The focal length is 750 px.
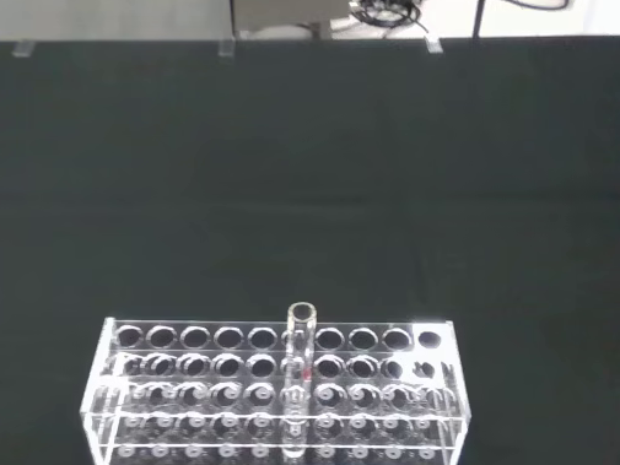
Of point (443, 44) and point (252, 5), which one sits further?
point (252, 5)

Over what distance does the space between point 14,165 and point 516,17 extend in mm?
2255

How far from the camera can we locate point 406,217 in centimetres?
74.2

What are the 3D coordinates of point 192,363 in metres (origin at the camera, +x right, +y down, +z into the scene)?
(-0.084, 0.093, 0.531)

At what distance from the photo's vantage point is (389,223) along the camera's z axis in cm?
73.5

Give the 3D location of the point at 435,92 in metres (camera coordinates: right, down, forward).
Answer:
(0.152, -0.171, 0.916)

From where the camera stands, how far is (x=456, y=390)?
19.70 inches

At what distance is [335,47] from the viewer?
0.994 meters

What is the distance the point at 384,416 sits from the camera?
49.4 cm

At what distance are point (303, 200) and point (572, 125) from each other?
1.104 feet

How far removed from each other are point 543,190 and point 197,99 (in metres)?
0.406

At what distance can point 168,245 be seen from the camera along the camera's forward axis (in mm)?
703

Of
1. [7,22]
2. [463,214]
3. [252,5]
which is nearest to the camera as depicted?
[463,214]

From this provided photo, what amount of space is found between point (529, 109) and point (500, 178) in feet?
0.472

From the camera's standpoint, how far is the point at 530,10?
2713mm

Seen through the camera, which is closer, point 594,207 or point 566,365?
point 566,365

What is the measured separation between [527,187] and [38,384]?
0.507m

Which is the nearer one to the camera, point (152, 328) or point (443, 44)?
point (152, 328)

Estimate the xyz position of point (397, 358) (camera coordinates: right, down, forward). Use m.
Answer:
(0.061, 0.088, 0.524)

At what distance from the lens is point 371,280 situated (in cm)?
67.6

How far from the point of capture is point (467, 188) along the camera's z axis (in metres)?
0.779

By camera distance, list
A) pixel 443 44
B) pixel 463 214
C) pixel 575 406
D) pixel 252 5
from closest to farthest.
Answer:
1. pixel 575 406
2. pixel 463 214
3. pixel 443 44
4. pixel 252 5

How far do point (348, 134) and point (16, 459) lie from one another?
1.590 ft
